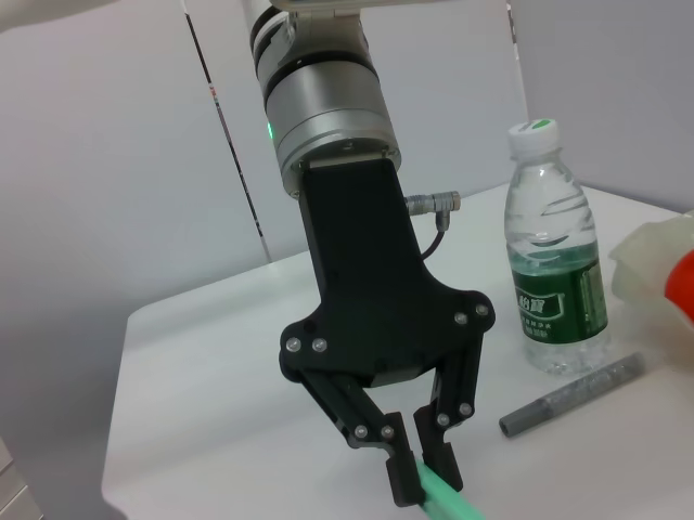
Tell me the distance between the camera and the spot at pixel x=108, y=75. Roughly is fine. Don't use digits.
Seventy-seven centimetres.
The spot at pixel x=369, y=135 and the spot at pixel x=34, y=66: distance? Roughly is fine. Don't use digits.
Sixty centimetres.
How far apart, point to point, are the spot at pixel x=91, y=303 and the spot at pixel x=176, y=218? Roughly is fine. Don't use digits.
Fifteen centimetres.
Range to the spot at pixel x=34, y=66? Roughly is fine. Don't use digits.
Seventy-five centimetres.
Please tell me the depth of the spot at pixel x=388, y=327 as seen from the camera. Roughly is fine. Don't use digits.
Twenty-nine centimetres.
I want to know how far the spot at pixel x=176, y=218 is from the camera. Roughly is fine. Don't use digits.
Eighty-four centimetres.
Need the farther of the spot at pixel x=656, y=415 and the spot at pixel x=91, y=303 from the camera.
The spot at pixel x=91, y=303.
